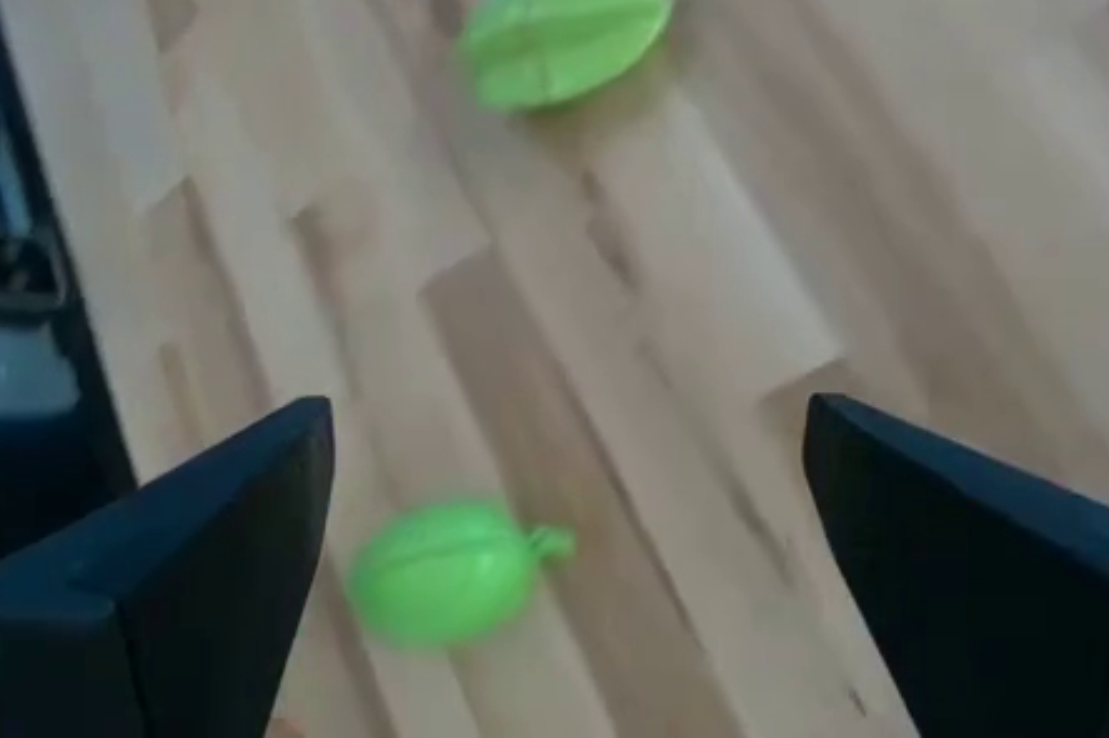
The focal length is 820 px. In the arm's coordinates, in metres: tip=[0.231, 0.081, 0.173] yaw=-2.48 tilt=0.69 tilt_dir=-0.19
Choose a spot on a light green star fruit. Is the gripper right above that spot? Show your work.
Light green star fruit: at (564, 31)
Going straight down, the gripper lands at: (794, 420)
Gap right in the image ~ -0.066 m
Gap up in the image ~ 0.135 m
Image right, in the arm's axes = (cos(yaw), sin(yaw)) = (cos(-2.48), sin(-2.48)) = (-0.789, -0.614)
Image up, in the arm's axes = (-sin(yaw), cos(yaw)) = (0.614, -0.789)
Move = gap right * image right + gap up * image up = -0.066 * (-0.789, -0.614) + 0.135 * (0.614, -0.789) = (0.135, -0.066) m
Target = tip + move = (0.231, 0.081) + (0.135, -0.066) = (0.366, 0.015) m
Distance to move = sqrt(0.135**2 + (-0.066)**2) = 0.150 m
Lined up (within 0.02 m)? 0.150 >= 0.02, so no
